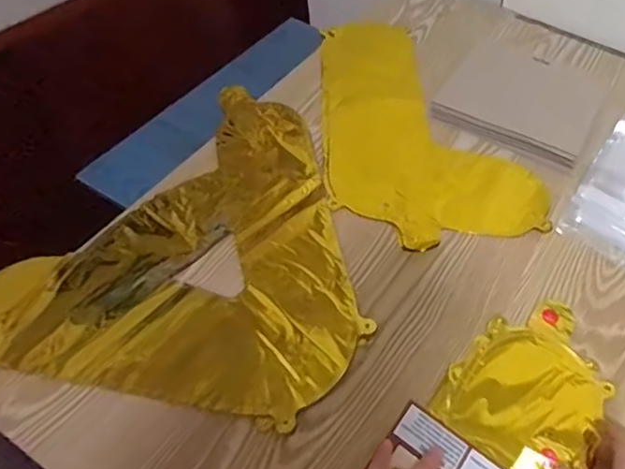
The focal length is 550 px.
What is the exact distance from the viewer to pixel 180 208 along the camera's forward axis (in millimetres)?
634

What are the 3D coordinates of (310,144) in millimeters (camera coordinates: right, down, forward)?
(0, -110, 675)

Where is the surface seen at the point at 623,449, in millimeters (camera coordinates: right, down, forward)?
(229, 158, 398)

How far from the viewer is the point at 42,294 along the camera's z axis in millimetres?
593

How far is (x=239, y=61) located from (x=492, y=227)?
0.446 meters

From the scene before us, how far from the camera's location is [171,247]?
0.608 meters

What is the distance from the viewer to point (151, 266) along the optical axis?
598 mm

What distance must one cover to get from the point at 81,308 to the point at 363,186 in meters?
0.295

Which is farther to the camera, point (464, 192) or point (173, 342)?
point (464, 192)

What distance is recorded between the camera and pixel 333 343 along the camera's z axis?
20.88 inches

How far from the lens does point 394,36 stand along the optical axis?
0.752 m

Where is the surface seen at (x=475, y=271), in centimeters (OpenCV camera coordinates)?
(16.9, 3.8, 55.9)

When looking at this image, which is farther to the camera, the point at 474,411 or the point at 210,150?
the point at 210,150

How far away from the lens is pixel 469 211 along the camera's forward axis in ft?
1.973

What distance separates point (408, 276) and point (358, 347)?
0.089 meters

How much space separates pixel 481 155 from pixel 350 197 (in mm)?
171

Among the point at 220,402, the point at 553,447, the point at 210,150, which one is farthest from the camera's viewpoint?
the point at 210,150

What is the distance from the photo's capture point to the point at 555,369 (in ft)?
1.621

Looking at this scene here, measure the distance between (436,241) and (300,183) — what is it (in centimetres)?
16.9

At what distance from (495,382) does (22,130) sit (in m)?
0.907

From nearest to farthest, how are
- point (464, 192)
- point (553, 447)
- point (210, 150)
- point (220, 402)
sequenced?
1. point (553, 447)
2. point (220, 402)
3. point (464, 192)
4. point (210, 150)

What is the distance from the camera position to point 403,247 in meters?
0.583
